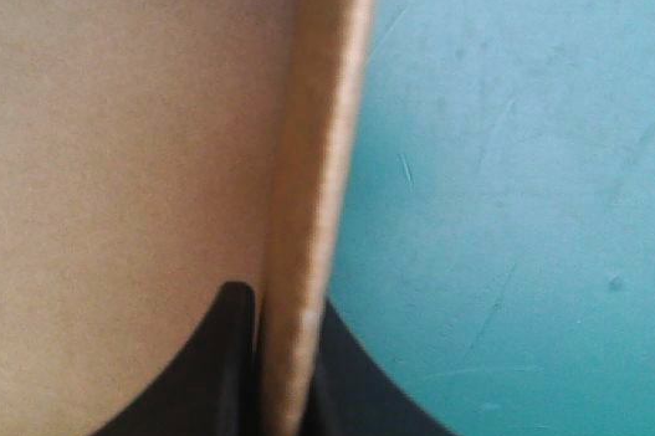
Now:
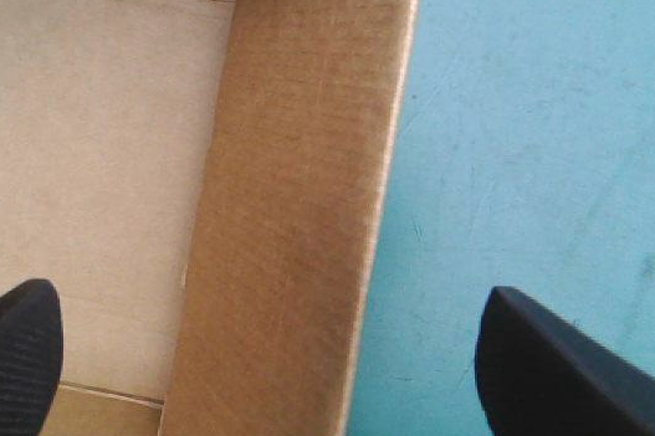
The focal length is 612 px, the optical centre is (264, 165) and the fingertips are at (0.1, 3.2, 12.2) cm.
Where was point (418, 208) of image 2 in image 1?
[407, 142]
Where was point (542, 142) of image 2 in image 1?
[583, 39]
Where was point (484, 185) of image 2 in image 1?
[499, 106]
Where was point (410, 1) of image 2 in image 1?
out of view
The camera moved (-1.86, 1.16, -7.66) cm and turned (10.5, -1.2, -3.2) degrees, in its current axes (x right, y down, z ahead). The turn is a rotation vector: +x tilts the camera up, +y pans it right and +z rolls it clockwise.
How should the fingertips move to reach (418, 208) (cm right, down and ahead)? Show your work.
In image 1: (407, 142)
Lens distortion: small
Without the rotation = (407, 142) rotated by (-10.5, 1.2, 3.2) degrees = (420, 263)
Disparity in y = 263 - 208 = 55 px
Pixels from centre = 263 - 165 = 98 px
Depth = (focal length × move down - pixels from centre × move ahead) / disparity = (612 × 1.16 - 98 × (-7.66)) / 55 = (709.92 - (-750.68)) / 55 = 1460.6 / 55 = 26.6 cm
Right of the camera = (x - centre x) × depth / focal length = (418 - 264) × 26.6 / 612 = 6.7 cm
Down from the camera = (y - centre y) × depth / focal length = (208 - 165) × 26.6 / 612 = 1.9 cm
Offset = (right, down, depth) - fingertips = (6.7, 1.9, 26.6) - (0.1, 3.2, 12.2) = (6.6, -1.3, 14.4) cm
Between the fingers? no
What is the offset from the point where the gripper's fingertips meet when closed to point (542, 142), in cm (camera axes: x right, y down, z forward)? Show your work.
In image 1: (583, 39)
Lens distortion: small
Without the rotation = (583, 39) rotated by (-10.5, 1.2, 3.2) degrees = (597, 170)
Disparity in x = 597 - 542 = 55 px
Pixels from centre = 597 - 264 = 333 px
Depth = (focal length × move right - pixels from centre × move ahead) / disparity = (612 × (-1.86) - 333 × (-7.66)) / 55 = (-1138.32 - (-2550.78)) / 55 = 1412.46 / 55 = 25.7 cm
Right of the camera = (x - centre x) × depth / focal length = (542 - 264) × 25.7 / 612 = 11.7 cm
Down from the camera = (y - centre y) × depth / focal length = (142 - 165) × 25.7 / 612 = -1.0 cm
Offset = (right, down, depth) - fingertips = (11.7, -1.0, 25.7) - (0.1, 3.2, 12.2) = (11.6, -4.2, 13.5) cm
Between the fingers? no
